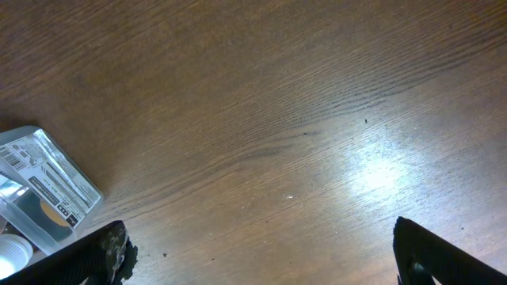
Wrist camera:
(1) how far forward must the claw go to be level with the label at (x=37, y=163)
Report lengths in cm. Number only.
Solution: 12.7
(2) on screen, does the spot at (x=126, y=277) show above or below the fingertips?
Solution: below
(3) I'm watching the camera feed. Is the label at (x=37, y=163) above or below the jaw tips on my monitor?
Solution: above
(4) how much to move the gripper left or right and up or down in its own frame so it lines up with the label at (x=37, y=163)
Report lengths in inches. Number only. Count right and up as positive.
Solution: (-7.6, -1.6)
